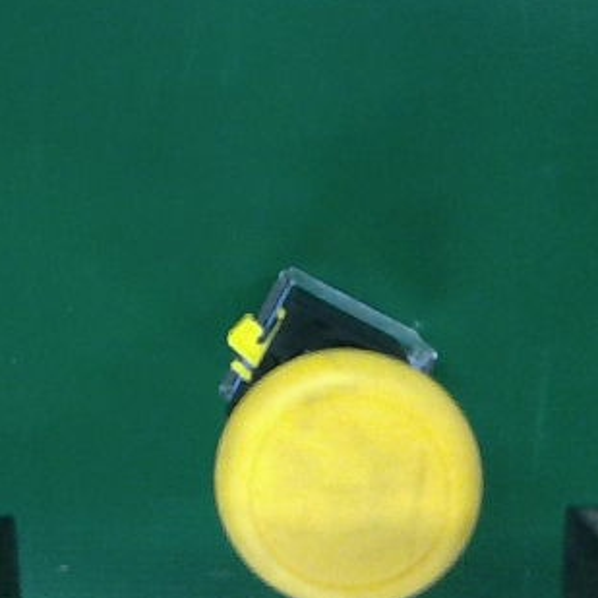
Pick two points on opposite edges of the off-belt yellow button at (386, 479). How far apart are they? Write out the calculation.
True span ≈ 4.3 cm
Endpoints: (215, 479), (480, 479)
Apparent span = 480 - 215 = 265 px
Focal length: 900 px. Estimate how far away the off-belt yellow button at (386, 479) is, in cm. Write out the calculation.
Depth = focal length × true span / apparent span = 900 × 4.3 / 265 = 14.6 cm
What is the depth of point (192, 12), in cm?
19.3
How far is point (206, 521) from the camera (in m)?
0.206
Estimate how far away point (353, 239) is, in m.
0.197
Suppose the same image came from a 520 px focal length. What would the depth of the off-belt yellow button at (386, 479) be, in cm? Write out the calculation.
Depth = focal length × true span / apparent span = 520 × 4.3 / 265 = 8.4 cm
